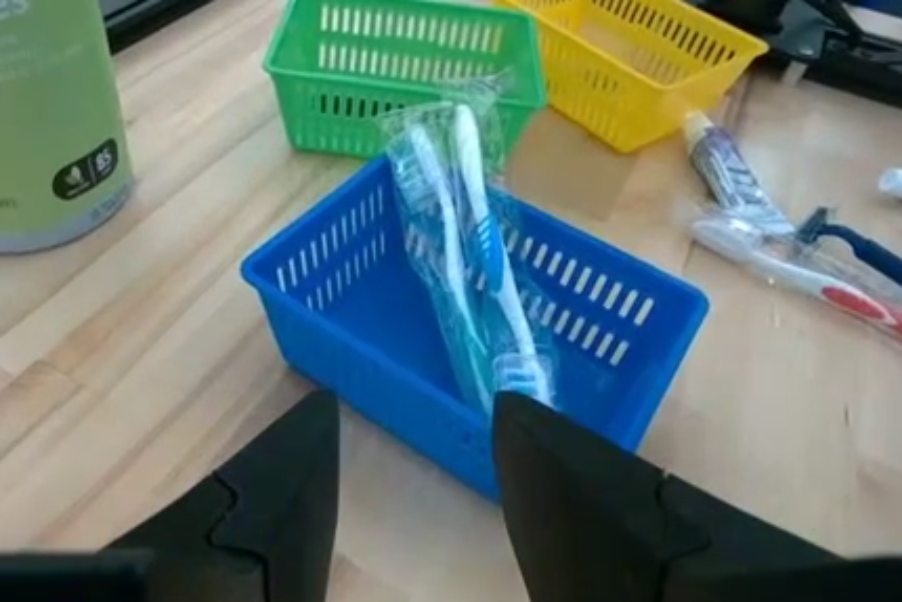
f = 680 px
can u tell if the blue-handled razor near column 898, row 271 is left or right of gripper
Right
How far should I advance the hand so its fingertips are level with the blue-handled razor near column 898, row 271, in millimeters? Roughly is fine.
256 mm
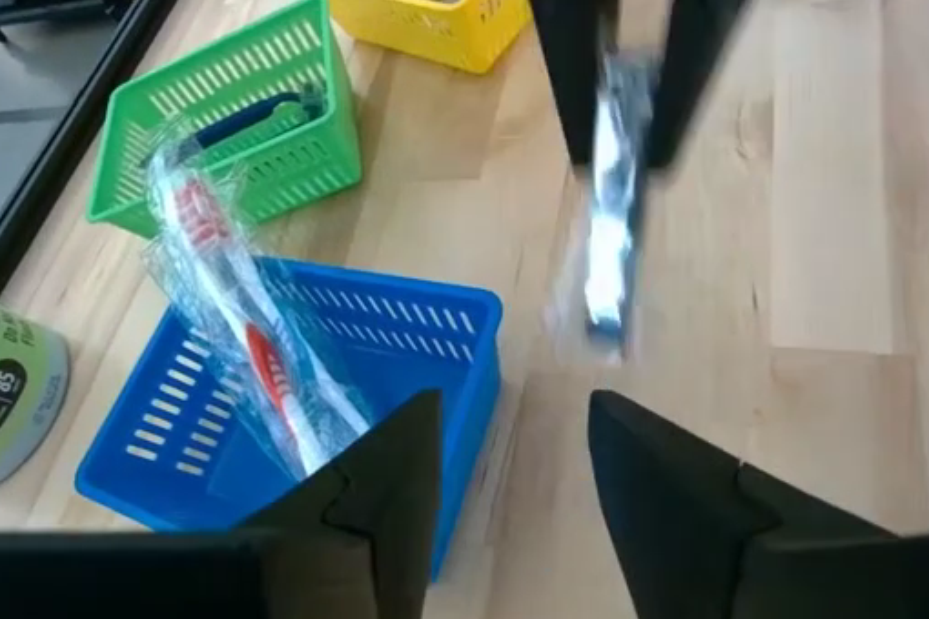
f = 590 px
can u tell if the wrapped toothbrush near column 252, row 341 is left or right of gripper
Left
How far should I advance the hand so its fingertips are level with the wrapped toothbrush near column 252, row 341, in millimeters? Roughly is fine.
110 mm
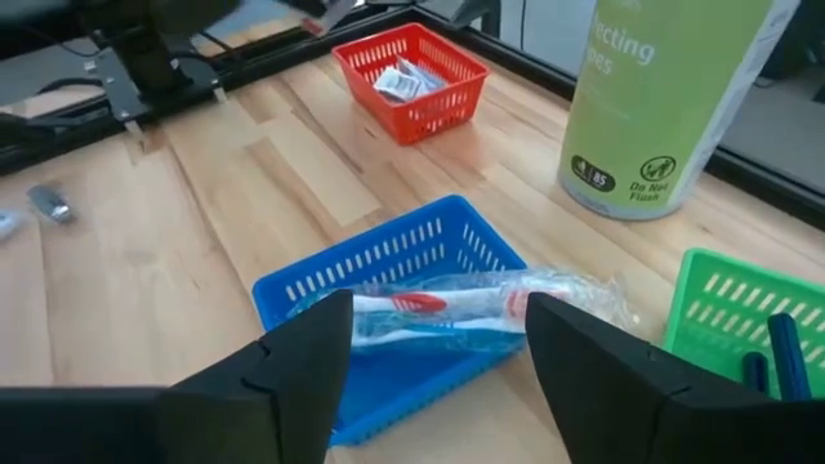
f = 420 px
can u tell if the wrapped toothbrush near column 477, row 309 is left or right of gripper
Right
How far should I advance the hand so its fingertips are level with the wrapped toothbrush near column 477, row 309, in millimeters? Roughly is fine.
95 mm
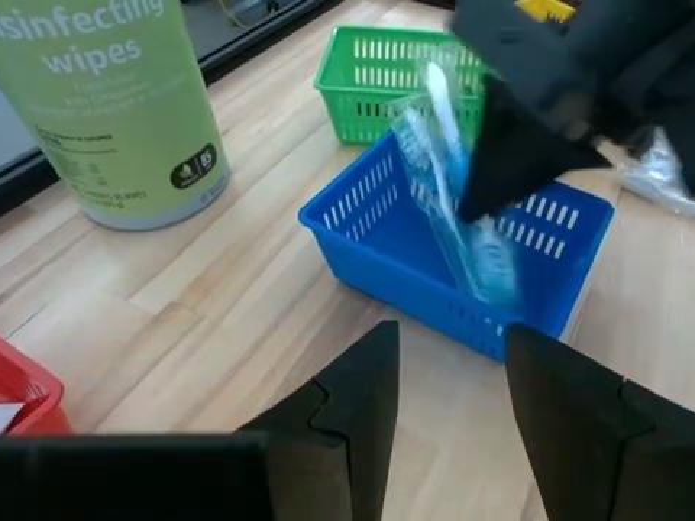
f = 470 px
can u tell if the tall pale-green wipes canister near column 97, row 117 is left or right of gripper
Left
How far should I advance the hand so its fingertips are level with the tall pale-green wipes canister near column 97, row 117, in millimeters? Roughly is fine.
170 mm
